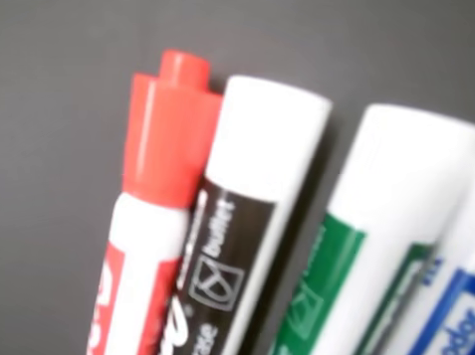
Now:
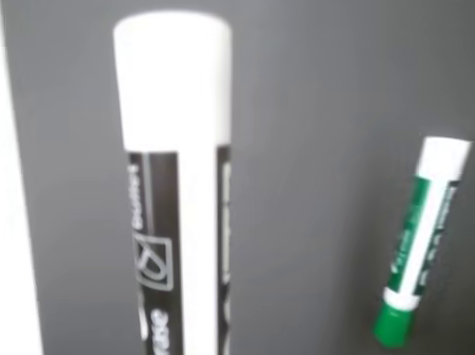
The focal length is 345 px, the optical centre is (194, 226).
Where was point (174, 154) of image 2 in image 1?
moved
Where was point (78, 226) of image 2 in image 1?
out of view
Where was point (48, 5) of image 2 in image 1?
out of view
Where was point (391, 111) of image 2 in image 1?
out of view
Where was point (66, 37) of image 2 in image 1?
out of view
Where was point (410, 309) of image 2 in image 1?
out of view
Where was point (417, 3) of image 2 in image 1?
out of view
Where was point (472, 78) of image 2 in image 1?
out of view
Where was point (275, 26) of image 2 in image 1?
out of view
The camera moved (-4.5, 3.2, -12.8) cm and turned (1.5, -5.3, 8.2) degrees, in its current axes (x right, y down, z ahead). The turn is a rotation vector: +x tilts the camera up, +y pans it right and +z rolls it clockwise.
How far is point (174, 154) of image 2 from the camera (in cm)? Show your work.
Match in image 1: it moved, so can't triangulate
Depth ~ 6.0 cm
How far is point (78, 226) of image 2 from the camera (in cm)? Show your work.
Match in image 1: out of view, so can't triangulate
Depth ~ 28.2 cm
